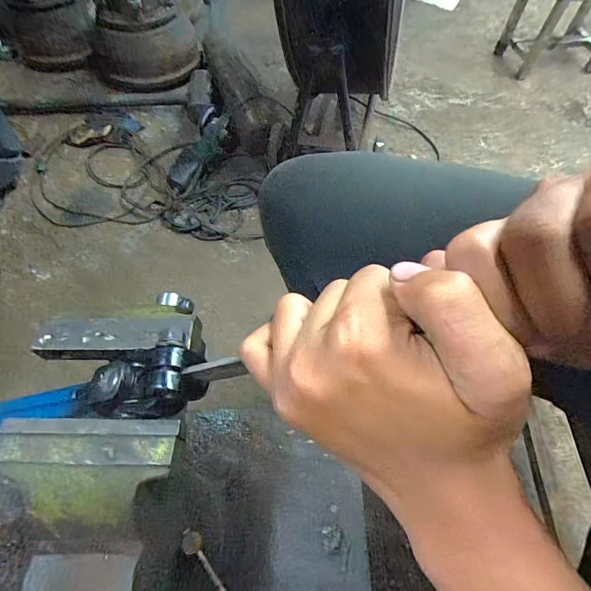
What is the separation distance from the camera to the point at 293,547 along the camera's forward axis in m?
0.309

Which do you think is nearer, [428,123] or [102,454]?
[102,454]

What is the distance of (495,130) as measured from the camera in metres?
1.134

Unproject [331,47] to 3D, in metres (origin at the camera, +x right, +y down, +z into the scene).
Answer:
(0.071, -0.484, 0.731)

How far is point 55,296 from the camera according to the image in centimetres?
83.2

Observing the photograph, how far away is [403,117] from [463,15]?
2.262 feet

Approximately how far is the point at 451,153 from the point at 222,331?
0.840 metres

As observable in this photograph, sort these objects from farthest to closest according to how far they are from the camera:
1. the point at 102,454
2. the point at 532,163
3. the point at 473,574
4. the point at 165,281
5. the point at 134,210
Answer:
the point at 532,163 > the point at 134,210 > the point at 165,281 > the point at 102,454 > the point at 473,574

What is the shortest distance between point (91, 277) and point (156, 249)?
0.515 ft

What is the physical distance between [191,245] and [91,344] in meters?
0.696

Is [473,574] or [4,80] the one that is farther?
[4,80]

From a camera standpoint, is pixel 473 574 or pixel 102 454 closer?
pixel 473 574

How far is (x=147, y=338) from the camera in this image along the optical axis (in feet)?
0.805

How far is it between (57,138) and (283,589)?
1.203 meters

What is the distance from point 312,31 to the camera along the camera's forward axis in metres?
0.677

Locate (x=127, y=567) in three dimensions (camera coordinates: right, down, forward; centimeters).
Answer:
(-9.7, 15.6, 21.5)

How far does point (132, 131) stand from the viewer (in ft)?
3.528

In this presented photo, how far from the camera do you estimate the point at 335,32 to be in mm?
694

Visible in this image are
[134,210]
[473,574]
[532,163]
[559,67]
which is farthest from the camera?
[559,67]

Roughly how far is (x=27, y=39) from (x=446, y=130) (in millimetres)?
1307

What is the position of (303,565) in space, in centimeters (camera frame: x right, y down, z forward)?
(0.6, 22.0, 30.4)

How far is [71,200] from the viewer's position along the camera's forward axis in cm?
95.5

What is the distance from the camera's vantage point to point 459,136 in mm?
1122
